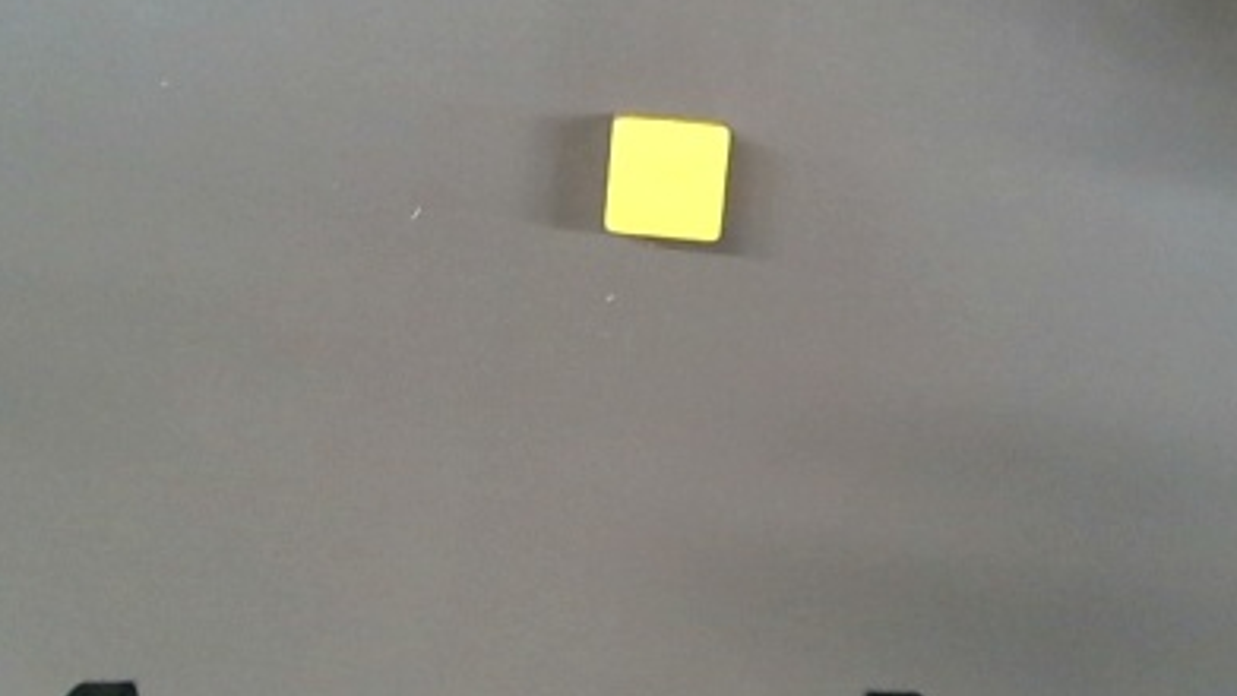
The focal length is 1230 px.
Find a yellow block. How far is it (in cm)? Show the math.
Pixel: (665, 162)
Edge pixels: (608, 173), (724, 184)
Size in the image = √((724 − 608)² + (184 − 173)²) = 117 px
True size ≈ 5.1 cm
Distance = focal length × true size / size in the image = 1230 × 5.1 / 117 = 53.6 cm
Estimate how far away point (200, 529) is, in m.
0.607
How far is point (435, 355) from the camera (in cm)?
58.9
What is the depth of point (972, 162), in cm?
56.7
